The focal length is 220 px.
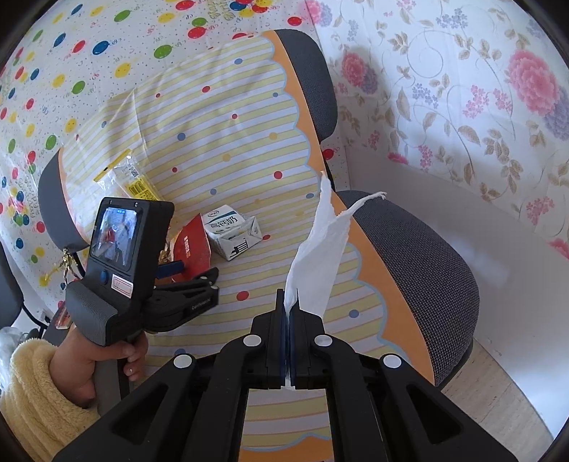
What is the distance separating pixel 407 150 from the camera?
19.27 inches

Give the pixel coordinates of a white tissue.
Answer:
(318, 249)

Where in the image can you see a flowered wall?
(463, 104)

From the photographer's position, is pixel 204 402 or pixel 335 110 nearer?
pixel 204 402

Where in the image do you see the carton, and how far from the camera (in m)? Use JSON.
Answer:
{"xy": [233, 231], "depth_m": 0.298}

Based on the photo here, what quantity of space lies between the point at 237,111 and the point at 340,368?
0.39 meters

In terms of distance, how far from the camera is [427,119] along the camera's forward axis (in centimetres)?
38.0

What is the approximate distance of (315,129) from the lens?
361 millimetres

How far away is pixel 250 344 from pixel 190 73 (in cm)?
44.0

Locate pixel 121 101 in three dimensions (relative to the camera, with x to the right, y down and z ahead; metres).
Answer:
(-0.326, -0.265, 0.296)

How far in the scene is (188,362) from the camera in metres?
0.06

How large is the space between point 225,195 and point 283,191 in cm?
10.7

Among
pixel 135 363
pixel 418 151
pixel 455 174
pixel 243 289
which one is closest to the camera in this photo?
pixel 135 363

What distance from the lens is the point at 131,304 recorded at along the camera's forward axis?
4.76 inches

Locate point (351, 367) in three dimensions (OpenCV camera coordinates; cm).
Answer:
(2.2, 4.5, 6.1)

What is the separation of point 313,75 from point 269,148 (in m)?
0.16

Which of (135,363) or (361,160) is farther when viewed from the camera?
(361,160)

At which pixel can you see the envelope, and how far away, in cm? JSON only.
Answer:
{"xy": [192, 249], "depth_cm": 29.8}

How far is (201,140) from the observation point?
0.35 metres

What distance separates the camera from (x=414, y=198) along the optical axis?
0.54m

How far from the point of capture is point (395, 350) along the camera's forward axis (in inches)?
5.51
